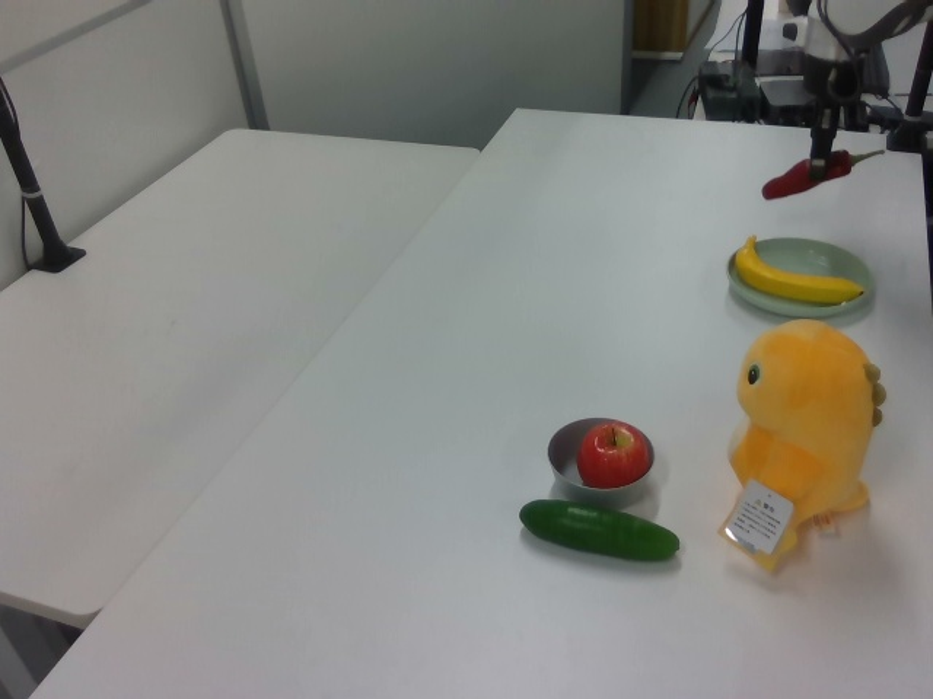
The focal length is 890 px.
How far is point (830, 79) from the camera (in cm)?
120.0
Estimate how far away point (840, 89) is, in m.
1.204
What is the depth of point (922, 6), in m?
0.984
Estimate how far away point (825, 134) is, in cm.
121.9
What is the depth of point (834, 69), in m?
1.214
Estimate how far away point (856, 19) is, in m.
1.031
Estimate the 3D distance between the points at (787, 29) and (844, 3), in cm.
20.8
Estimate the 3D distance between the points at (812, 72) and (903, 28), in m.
0.174
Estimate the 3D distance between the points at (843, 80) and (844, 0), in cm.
18.4
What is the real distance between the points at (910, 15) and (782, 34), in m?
0.260
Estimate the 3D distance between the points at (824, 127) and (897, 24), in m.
0.210
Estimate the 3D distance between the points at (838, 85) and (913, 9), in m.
0.211
